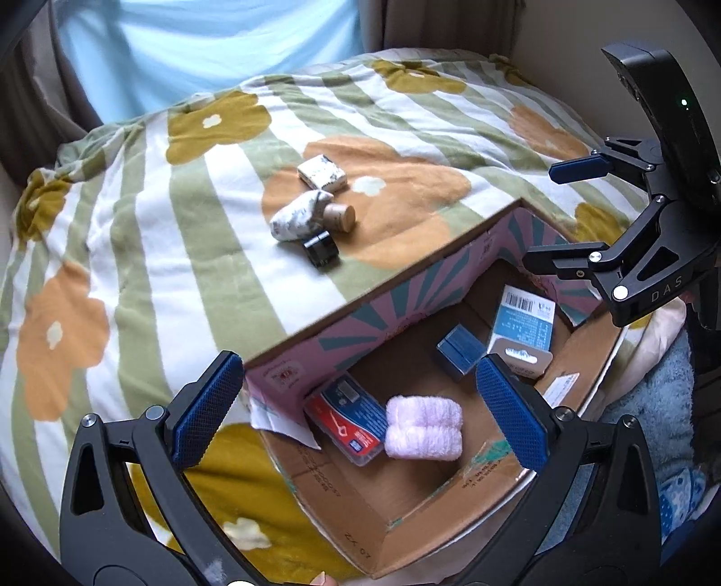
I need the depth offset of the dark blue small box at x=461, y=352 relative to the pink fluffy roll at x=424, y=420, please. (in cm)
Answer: 3.9
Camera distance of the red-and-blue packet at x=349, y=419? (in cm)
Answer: 21.8
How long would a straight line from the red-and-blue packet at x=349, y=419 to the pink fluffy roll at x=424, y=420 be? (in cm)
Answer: 6.3
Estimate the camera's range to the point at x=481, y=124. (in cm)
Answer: 46.4
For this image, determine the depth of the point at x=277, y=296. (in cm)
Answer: 29.5
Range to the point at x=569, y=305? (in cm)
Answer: 26.2
